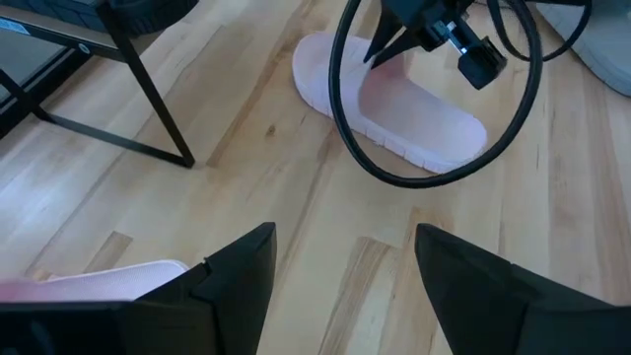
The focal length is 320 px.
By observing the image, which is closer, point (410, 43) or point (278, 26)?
point (410, 43)

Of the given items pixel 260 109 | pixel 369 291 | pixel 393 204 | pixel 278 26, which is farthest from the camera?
pixel 278 26

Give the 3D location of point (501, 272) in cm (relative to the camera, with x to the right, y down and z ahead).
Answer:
(4.0, 2.0, 7.0)

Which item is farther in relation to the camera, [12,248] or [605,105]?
[605,105]

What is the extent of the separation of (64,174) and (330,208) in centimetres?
27.6

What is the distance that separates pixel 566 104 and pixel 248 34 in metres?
0.431

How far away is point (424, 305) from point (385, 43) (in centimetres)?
24.9

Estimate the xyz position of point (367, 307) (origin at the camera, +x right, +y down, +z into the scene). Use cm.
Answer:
(4.2, 10.8, 27.1)

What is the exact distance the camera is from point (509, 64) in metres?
0.437

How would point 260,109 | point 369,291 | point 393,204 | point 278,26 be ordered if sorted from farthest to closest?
point 278,26, point 260,109, point 393,204, point 369,291

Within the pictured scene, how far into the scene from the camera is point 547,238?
1.018 feet

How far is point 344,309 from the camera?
0.886 ft

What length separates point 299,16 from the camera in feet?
1.555

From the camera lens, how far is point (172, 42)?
43.2 centimetres

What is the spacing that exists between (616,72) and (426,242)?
494mm

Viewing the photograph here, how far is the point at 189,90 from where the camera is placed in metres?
0.389

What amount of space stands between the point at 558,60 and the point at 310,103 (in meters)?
0.363

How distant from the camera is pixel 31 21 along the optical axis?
0.217 metres

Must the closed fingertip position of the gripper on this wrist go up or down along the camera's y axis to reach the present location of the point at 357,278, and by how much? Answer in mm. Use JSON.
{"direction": "down", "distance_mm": 68}

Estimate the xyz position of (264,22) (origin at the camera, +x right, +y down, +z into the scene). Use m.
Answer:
(-0.078, -0.230, 0.463)

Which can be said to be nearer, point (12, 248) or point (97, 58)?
point (12, 248)

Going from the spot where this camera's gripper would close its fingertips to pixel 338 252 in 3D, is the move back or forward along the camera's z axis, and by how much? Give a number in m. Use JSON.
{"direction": "forward", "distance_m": 0.185}

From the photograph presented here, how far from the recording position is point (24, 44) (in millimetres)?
385

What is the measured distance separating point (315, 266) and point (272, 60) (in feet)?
0.914

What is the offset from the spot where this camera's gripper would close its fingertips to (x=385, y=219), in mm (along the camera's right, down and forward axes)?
(55, 20, 204)

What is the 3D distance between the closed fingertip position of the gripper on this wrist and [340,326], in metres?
0.184

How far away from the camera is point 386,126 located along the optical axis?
1.169 ft
